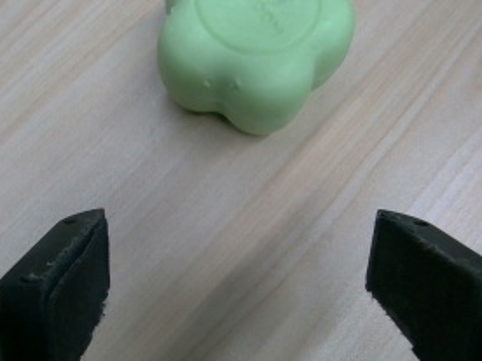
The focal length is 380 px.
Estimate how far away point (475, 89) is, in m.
0.151
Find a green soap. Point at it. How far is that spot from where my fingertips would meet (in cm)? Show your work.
Where the fingertips would meet: pixel (238, 234), depth: about 11.4 cm
Green soap: pixel (250, 51), depth: about 11.2 cm
Forward = object depth - fingertip depth = 11.2 - 11.4 = -0.2 cm
Right of the fingertips: about 0.4 cm
Down from the fingertips: about -5.4 cm
Total distance = sqrt(forward^2 + right^2 + down^2) = sqrt((-0.2)^2 + 0.4^2 + (-5.4)^2) = 5.4 cm
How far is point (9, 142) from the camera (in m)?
0.142
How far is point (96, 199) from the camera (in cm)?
13.8
